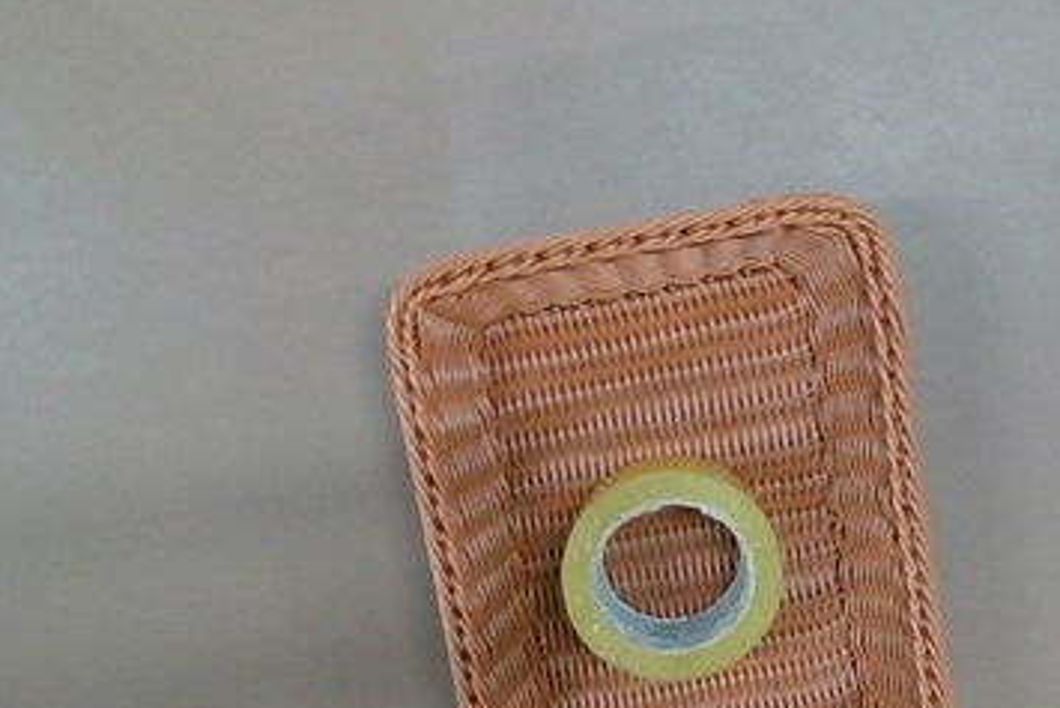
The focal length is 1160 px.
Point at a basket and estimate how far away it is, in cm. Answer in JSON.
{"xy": [733, 339], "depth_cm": 60.9}
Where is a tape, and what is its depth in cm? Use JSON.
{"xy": [658, 646], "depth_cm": 59.4}
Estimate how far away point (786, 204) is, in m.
0.54
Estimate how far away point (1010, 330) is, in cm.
61.0
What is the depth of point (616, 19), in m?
0.59
